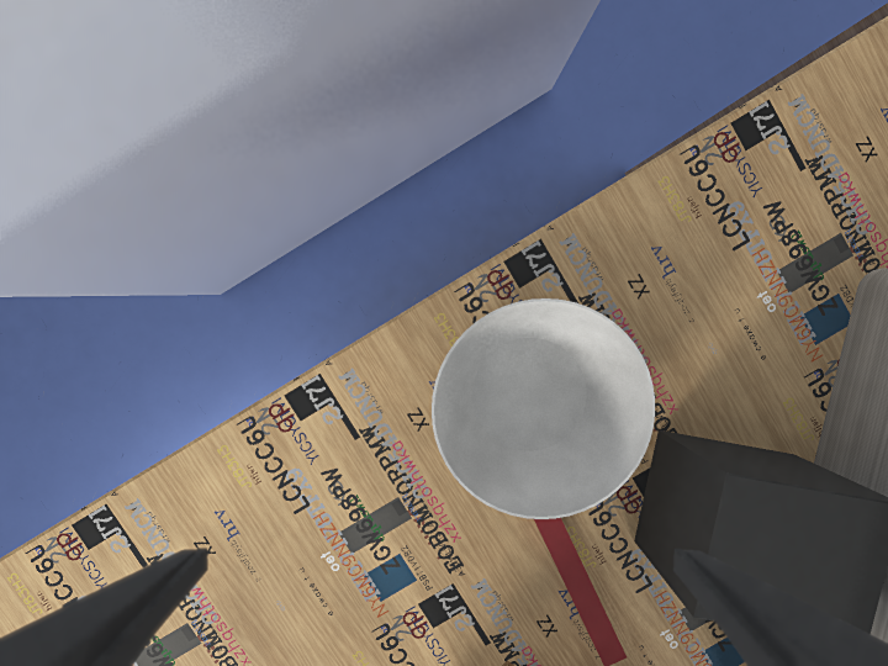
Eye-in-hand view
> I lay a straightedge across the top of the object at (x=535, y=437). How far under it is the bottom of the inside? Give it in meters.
0.043 metres
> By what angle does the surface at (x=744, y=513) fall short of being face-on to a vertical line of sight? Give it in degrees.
0°
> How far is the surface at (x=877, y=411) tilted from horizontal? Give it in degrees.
90°
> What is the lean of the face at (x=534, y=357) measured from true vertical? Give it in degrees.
90°
